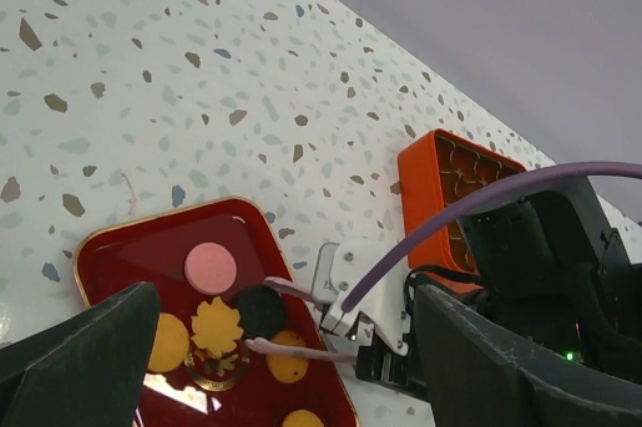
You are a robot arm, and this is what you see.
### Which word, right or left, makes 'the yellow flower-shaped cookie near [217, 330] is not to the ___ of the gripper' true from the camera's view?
Right.

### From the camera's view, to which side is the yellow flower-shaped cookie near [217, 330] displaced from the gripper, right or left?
Left.

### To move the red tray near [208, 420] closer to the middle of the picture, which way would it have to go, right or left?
Right.

